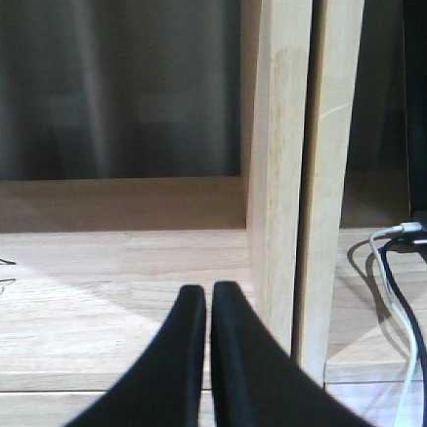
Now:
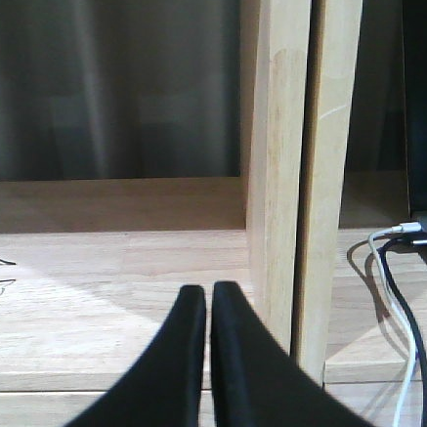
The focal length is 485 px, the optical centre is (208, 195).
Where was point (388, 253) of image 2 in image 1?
[389, 253]
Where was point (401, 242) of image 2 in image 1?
[401, 242]
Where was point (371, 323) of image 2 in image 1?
[372, 323]
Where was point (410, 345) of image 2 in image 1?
[411, 345]
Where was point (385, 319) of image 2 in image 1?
[386, 318]
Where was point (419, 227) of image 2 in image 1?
[420, 226]
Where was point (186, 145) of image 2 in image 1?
[186, 144]
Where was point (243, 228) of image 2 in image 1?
[244, 227]
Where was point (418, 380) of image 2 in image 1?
[419, 380]
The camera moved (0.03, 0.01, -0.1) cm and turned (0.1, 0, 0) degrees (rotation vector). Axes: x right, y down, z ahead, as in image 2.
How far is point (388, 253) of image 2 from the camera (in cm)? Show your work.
Match in image 1: (389, 253)
Lens distortion: small
With the camera's turn undone = (389, 253) rotated by (-0.1, 0, 0) degrees = (389, 254)
Shift in x = 389 - 388 = 1 px, too small to triangulate
Estimated depth ≈ 43.1 cm
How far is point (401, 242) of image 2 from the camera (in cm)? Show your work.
Match in image 1: (401, 242)
Lens distortion: small
With the camera's turn undone = (401, 242) rotated by (-0.1, 0, 0) degrees = (401, 243)
Shift in y = 243 - 242 = 1 px, too small to triangulate
Estimated depth ≈ 43.3 cm
